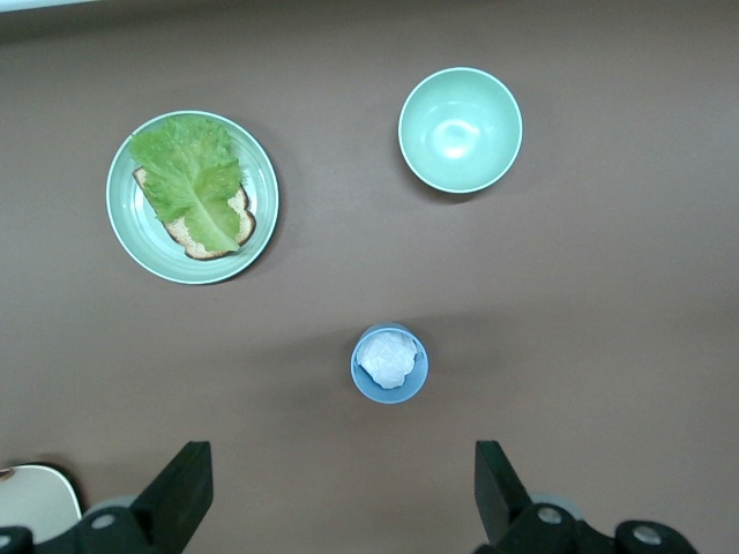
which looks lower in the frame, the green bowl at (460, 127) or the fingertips In the frame, the fingertips appear lower than the green bowl at (460, 127).
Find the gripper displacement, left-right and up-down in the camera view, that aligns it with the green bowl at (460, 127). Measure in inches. In the wrist camera view, aligning the jaws with the green bowl at (460, 127) takes a move of 4.4 inches to the right and 8.3 inches up.
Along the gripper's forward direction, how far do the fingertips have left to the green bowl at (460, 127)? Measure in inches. The gripper's remaining advance to be level with the green bowl at (460, 127) is 15.0 inches.
